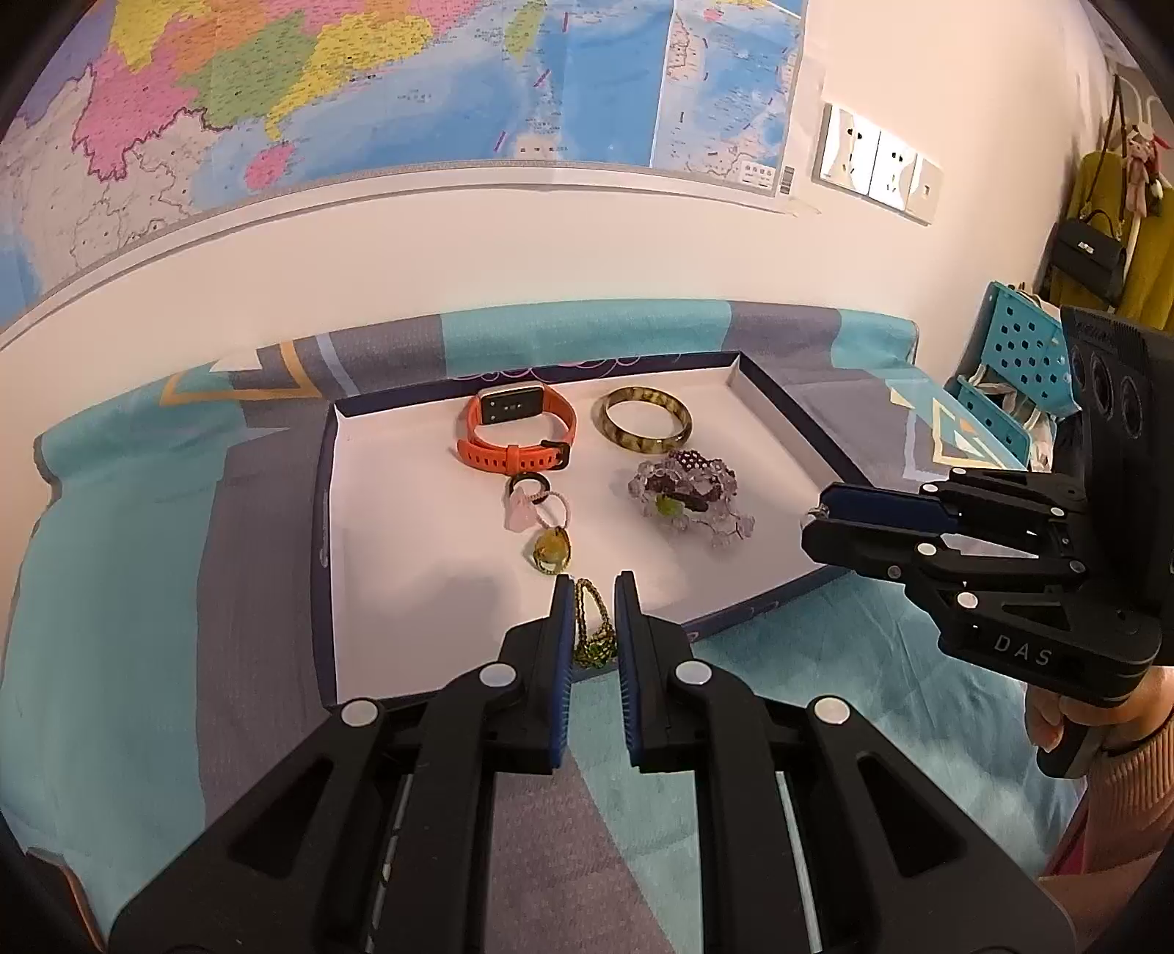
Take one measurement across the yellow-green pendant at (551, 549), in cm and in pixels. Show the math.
Physical size ≈ 2.2 cm
Edge pixels: (551, 528), (551, 574)
Apparent size = 574 − 528 = 46 px
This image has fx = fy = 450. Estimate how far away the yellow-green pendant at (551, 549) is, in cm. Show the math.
Distance = focal length × physical size / apparent size = 450 × 2.2 / 46 = 21.5 cm
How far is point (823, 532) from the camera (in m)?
0.15
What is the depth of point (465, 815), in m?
0.05
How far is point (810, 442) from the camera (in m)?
0.28
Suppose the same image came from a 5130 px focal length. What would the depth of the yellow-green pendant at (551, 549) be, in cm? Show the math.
Distance = focal length × physical size / apparent size = 5130 × 2.2 / 46 = 245.3 cm
